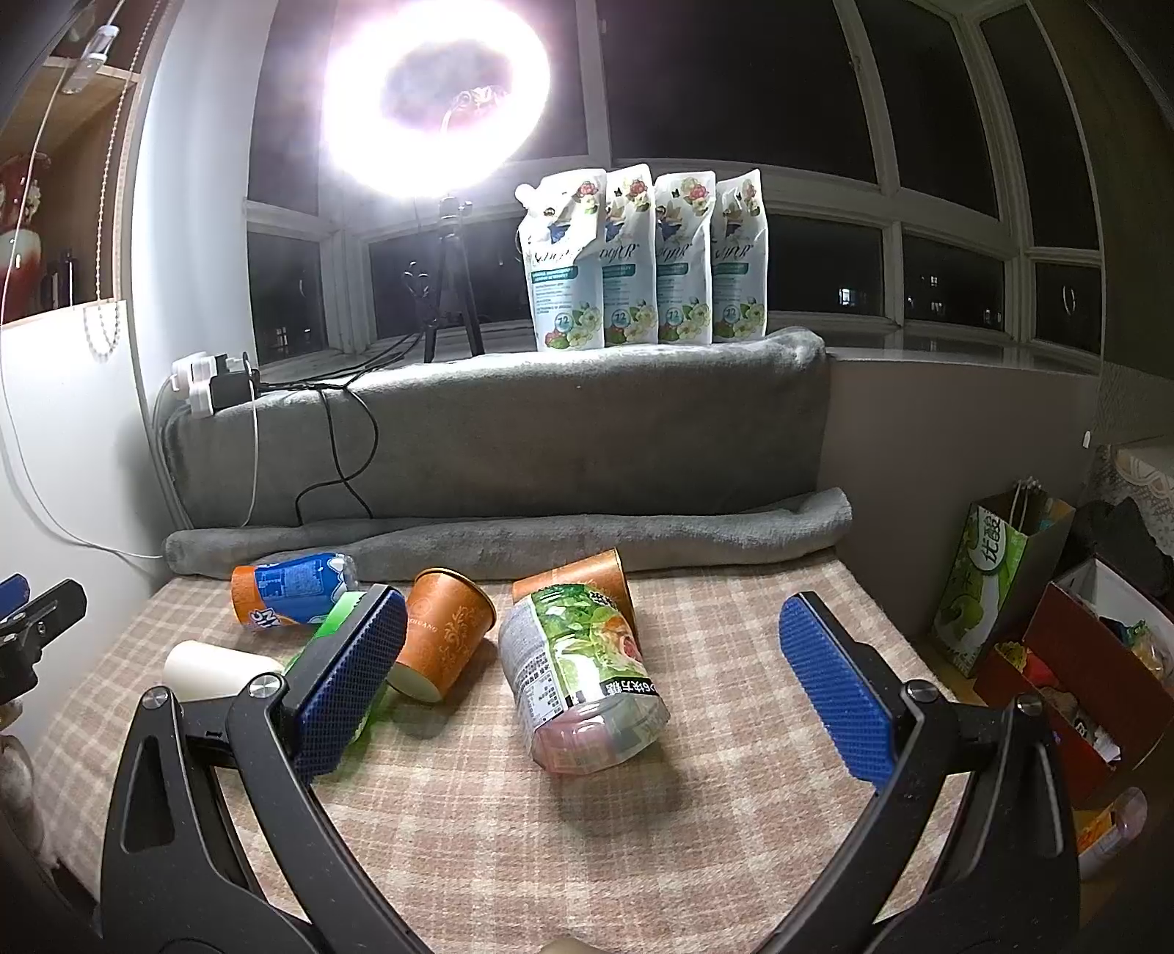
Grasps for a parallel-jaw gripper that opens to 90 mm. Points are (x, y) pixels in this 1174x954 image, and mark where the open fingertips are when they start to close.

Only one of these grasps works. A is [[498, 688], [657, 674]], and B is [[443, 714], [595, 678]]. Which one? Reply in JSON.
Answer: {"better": "A", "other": "finger_hits_object"}

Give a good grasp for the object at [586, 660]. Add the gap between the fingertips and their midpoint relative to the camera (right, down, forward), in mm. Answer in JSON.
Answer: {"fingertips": [[500, 688], [647, 648]], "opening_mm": 90, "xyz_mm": [-7, 118, 242]}

